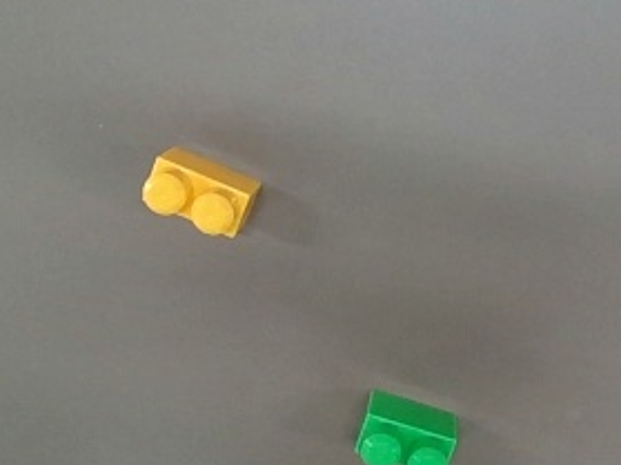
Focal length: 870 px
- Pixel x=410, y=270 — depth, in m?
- The depth is 0.581 m.
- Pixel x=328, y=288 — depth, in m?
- The depth is 0.592 m.
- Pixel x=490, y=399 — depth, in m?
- The depth is 0.600 m.
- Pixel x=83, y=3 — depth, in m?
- The depth is 0.559 m.
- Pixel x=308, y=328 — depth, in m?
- The depth is 0.602 m.
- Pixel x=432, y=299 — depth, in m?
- The depth is 0.585 m.
